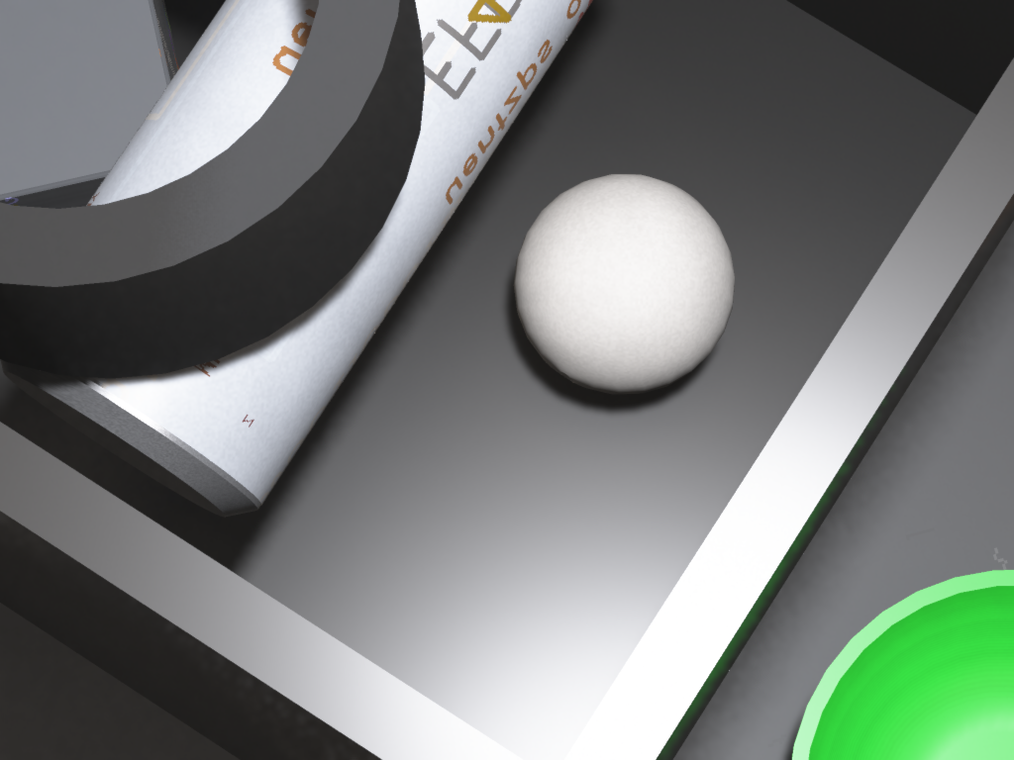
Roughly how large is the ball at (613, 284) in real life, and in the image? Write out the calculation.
Real size ~ 4.2 cm
Opposite edges: (514, 284), (734, 284)
Size in the image = 734 - 514 = 220 px
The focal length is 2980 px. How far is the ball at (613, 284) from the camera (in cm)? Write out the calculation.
Depth = focal length * real size / size in the image = 2980 * 4.2 / 220 = 56.9 cm
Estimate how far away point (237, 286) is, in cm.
45.1
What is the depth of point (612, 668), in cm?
58.4
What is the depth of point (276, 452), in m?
0.50
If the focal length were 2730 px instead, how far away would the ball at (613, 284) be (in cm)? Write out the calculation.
Depth = focal length * real size / size in the image = 2730 * 4.2 / 220 = 52.1 cm
